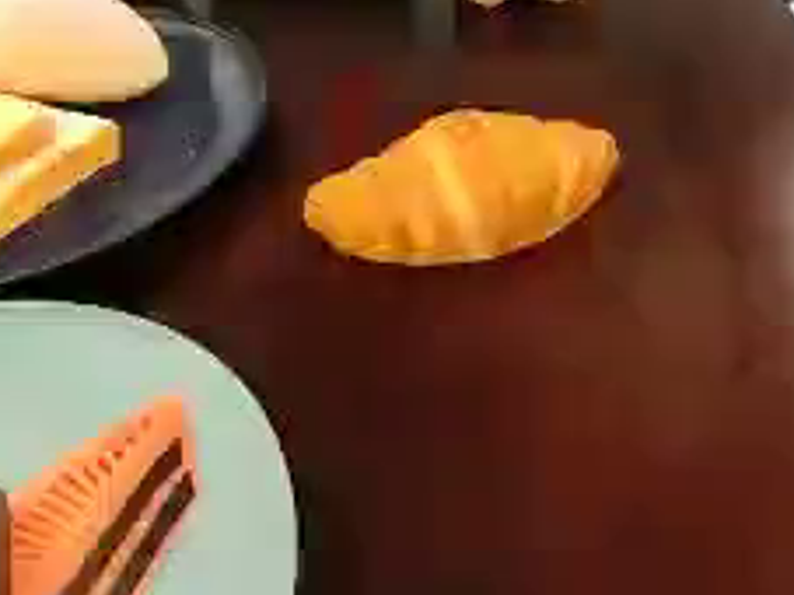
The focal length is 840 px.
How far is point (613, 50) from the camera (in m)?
0.499
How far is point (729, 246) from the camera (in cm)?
36.4
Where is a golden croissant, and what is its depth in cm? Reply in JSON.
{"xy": [470, 187], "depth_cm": 34.1}
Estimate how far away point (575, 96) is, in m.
0.459
